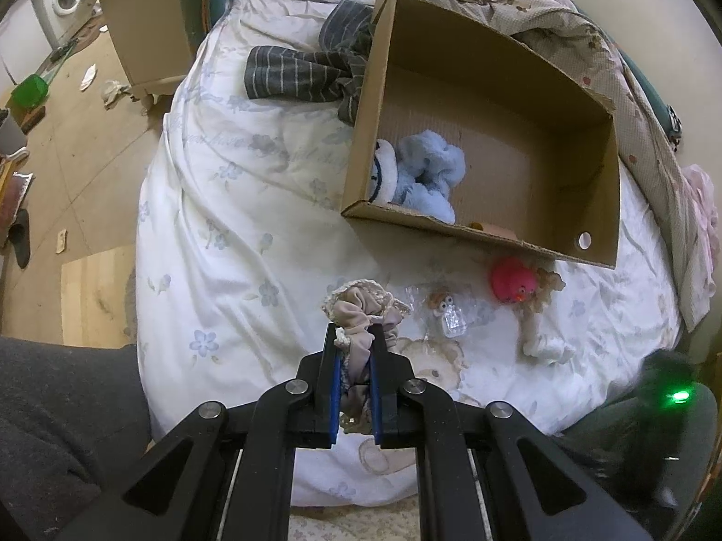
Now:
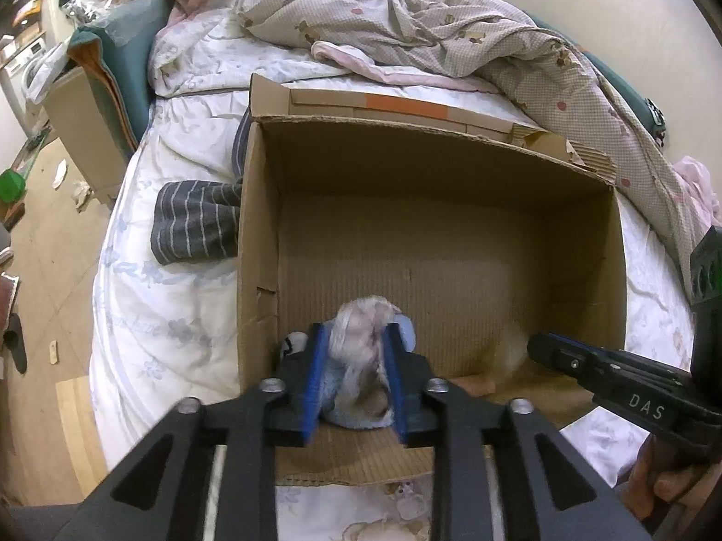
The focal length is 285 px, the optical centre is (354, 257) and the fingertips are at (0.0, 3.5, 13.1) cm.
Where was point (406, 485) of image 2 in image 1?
[449, 300]
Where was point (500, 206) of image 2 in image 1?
[526, 116]
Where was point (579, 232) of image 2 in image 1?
[584, 150]
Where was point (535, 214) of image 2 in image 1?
[551, 133]
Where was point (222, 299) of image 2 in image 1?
[305, 128]
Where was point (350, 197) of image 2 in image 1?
[423, 75]
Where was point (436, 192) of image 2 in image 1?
[485, 88]
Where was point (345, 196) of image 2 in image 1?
[419, 73]
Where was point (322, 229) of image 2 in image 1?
[401, 89]
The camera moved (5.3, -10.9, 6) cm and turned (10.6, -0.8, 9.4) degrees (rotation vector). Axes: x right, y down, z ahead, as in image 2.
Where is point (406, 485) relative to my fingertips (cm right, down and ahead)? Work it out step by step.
Same point in image 1: (449, 300)
Lens distortion: too large to triangulate
Estimated depth ≈ 16.6 cm
Right of the camera ≈ 4.1 cm
Down from the camera ≈ 17.8 cm
From the fingertips = (right, down, depth) − fingertips = (4.1, 17.8, 16.6) − (0.0, 3.5, 13.1) = (4.1, 14.3, 3.5) cm
Between the fingers? no
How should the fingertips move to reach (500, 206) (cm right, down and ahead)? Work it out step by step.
Same point in image 1: (526, 116)
Lens distortion: too large to triangulate
Estimated depth ≈ 24.8 cm
Right of the camera ≈ 14.2 cm
Down from the camera ≈ -4.9 cm
From the fingertips = (right, down, depth) − fingertips = (14.2, -4.9, 24.8) − (0.0, 3.5, 13.1) = (14.2, -8.4, 11.7) cm
Between the fingers? no
